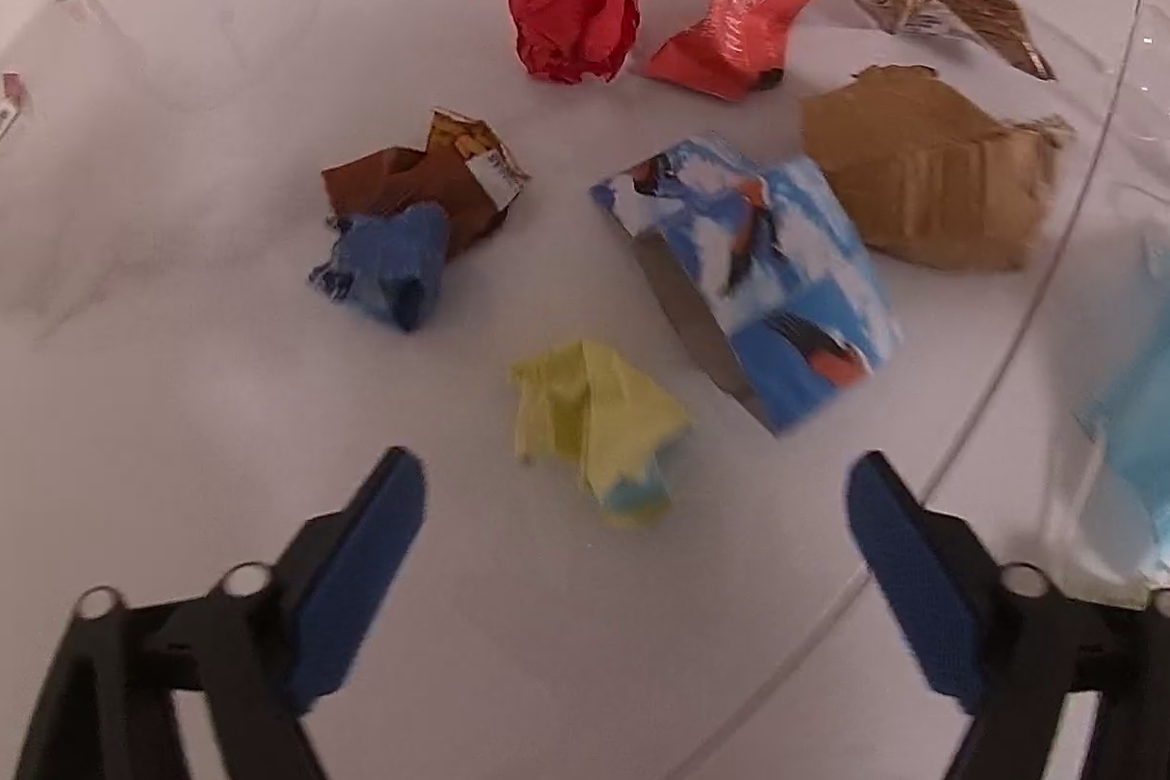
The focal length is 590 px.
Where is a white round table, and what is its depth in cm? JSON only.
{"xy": [162, 404], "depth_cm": 17.0}
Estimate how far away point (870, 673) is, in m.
0.137
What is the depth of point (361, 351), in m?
0.177
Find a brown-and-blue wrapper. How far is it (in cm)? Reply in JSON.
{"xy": [412, 221], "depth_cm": 15.0}
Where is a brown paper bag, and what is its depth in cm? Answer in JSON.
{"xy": [932, 183], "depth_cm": 15.2}
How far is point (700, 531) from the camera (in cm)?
15.6
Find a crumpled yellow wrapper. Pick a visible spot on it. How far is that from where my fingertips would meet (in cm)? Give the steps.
Where the fingertips would meet: at (632, 464), depth ≈ 13.1 cm
Crumpled yellow wrapper: at (585, 414), depth ≈ 15.5 cm
Ahead = object depth - fingertip depth = 15.5 - 13.1 = 2.4 cm
Right of the fingertips ≈ -1.2 cm
Down from the fingertips ≈ -0.7 cm
Straight-line distance = √(ahead² + right² + down²) = √(2.4² + (-1.2)² + (-0.7)²) = 2.8 cm
